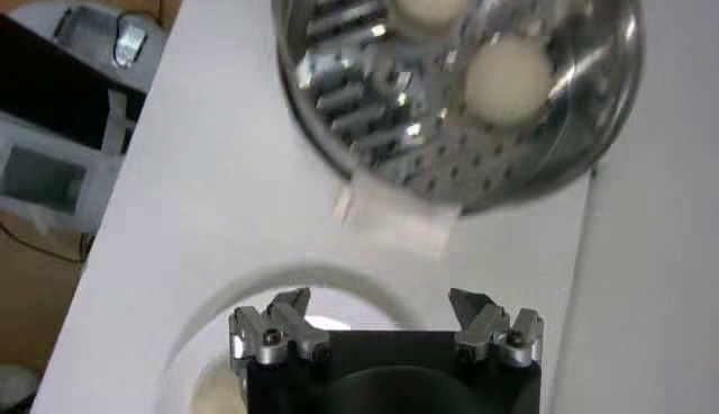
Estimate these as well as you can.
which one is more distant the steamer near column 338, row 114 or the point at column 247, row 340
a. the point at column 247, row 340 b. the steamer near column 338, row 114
b
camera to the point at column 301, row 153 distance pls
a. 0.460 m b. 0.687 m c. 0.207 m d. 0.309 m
a
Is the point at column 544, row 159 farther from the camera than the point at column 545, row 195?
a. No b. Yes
b
